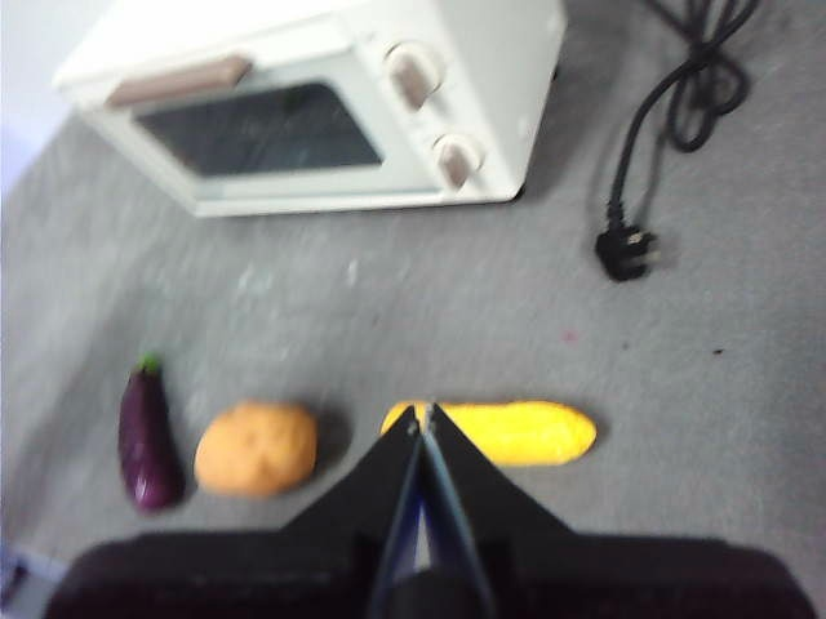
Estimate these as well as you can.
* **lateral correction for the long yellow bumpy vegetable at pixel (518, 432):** 5.5 centimetres to the right.
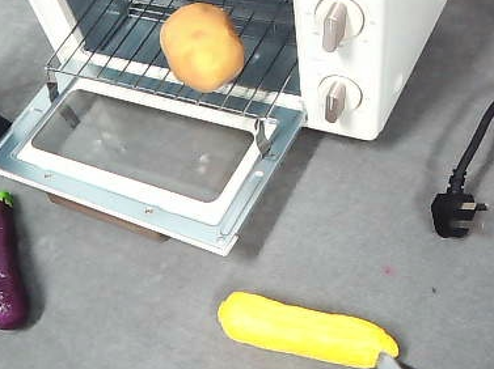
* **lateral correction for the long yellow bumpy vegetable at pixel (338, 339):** 12.3 centimetres to the right.
